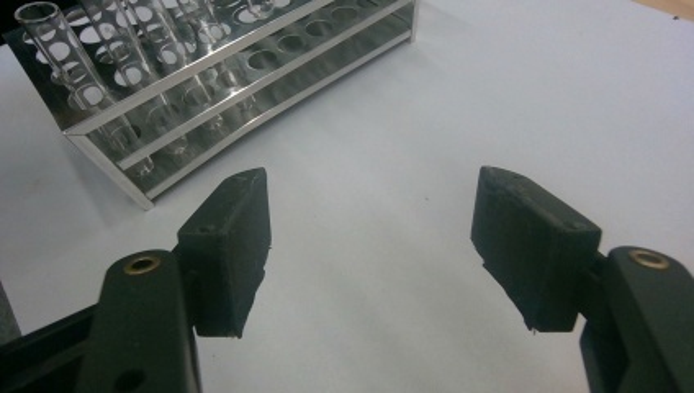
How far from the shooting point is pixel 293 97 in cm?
24.6

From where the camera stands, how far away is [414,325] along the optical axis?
0.176m

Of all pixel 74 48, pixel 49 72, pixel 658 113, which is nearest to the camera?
pixel 74 48

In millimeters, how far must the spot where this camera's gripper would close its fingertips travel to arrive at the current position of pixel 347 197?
106

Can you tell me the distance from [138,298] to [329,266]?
0.455 feet

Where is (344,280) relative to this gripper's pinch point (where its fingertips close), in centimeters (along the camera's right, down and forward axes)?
(-1.0, 3.9, 7.8)

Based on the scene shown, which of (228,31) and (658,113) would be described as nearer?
(228,31)

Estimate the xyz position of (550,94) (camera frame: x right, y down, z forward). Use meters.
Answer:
(0.148, -0.074, 0.256)

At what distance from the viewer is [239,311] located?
7.7cm

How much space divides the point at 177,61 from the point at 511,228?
0.177m

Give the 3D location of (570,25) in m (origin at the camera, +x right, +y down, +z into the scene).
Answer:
(0.189, -0.144, 0.298)

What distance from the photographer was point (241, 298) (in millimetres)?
78

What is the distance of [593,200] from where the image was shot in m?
0.208

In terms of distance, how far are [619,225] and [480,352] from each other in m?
0.112

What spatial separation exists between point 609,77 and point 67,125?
0.342m

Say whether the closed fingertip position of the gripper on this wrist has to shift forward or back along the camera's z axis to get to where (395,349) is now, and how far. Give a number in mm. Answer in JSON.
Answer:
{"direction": "forward", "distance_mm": 58}

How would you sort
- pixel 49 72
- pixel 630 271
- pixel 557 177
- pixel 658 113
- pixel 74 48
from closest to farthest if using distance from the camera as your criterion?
pixel 630 271
pixel 74 48
pixel 49 72
pixel 557 177
pixel 658 113

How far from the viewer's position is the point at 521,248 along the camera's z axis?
8.2 centimetres

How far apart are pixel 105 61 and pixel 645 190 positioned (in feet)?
1.016

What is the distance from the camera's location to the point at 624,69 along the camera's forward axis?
266 mm

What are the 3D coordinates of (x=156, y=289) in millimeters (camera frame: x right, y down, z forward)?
(-34, 16, 62)

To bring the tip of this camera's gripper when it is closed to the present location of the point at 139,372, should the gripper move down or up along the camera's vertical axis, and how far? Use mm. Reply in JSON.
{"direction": "down", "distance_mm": 18}

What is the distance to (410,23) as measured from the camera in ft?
0.925

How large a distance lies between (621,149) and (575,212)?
198 millimetres

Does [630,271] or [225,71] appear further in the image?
[225,71]

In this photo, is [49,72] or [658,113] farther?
[658,113]

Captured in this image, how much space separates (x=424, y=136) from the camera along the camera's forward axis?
240 mm
